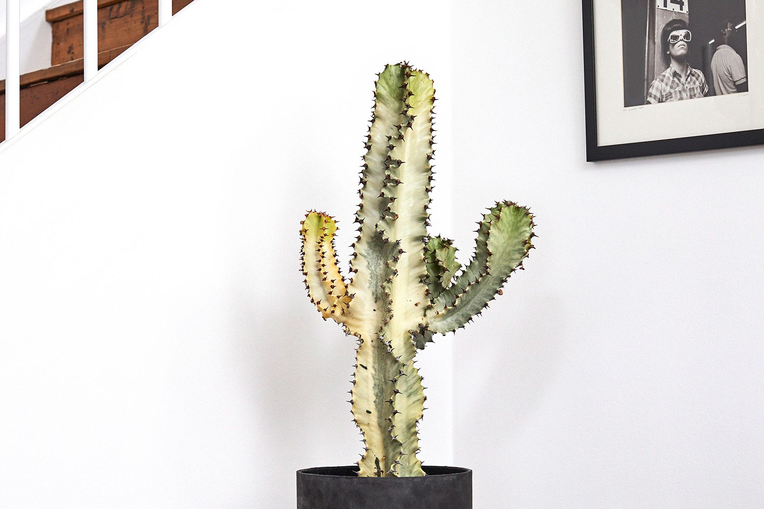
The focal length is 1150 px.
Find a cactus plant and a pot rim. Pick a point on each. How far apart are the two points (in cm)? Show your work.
Cactus plant: at (404, 270), depth: about 167.7 cm
Pot rim: at (355, 469), depth: about 175.6 cm
Gap in the image plane: about 31.4 cm
Depth gap = 175.6 - 167.7 = 7.9 cm
Distance = sqrt(gap in the image plane^2 + depth gap^2) = sqrt(31.4^2 + 7.9^2) = 32.4 cm
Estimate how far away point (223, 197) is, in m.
1.827
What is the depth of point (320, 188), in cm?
199.8
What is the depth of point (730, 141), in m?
1.982
